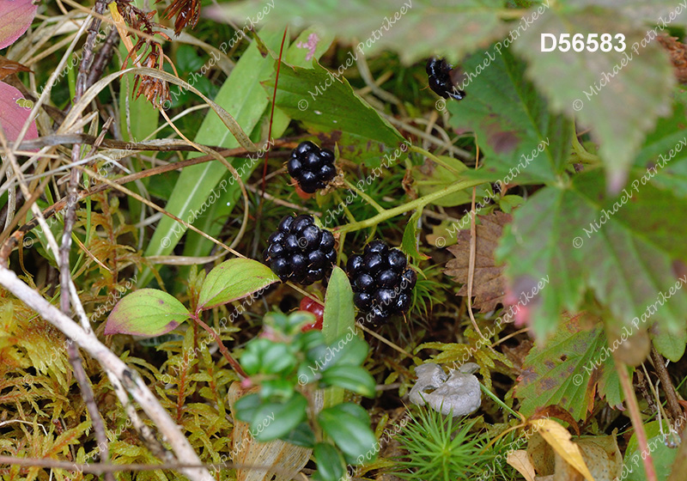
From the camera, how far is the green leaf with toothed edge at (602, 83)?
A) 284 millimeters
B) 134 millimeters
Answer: B) 134 millimeters
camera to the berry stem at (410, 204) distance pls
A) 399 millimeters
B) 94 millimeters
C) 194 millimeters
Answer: C) 194 millimeters
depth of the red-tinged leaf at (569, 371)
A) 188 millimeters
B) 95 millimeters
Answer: A) 188 millimeters
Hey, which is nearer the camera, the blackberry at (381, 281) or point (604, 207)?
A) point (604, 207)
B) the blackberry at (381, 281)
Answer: A) point (604, 207)
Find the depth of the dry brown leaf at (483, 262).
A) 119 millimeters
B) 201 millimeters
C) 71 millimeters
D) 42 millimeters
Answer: B) 201 millimeters
